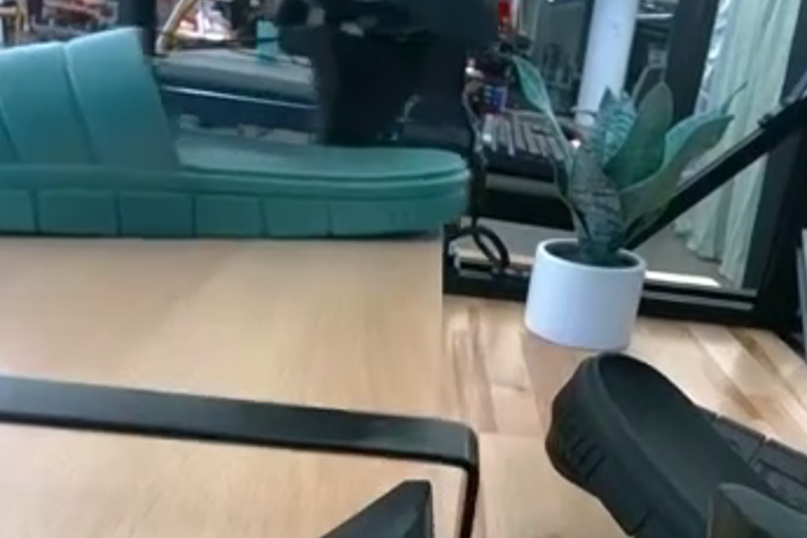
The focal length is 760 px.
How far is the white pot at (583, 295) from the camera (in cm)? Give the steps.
Physical span ≈ 9.8 cm
Edges: (529, 284), (636, 307)
Span in pixels = √((636 − 529)² + (307 − 284)²) = 109 px
Depth = focal length × physical span ÷ span in pixels = 760 × 9.8 ÷ 109 = 68.3 cm
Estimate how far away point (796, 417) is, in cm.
58.8
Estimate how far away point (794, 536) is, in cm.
8.5
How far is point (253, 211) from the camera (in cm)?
28.9
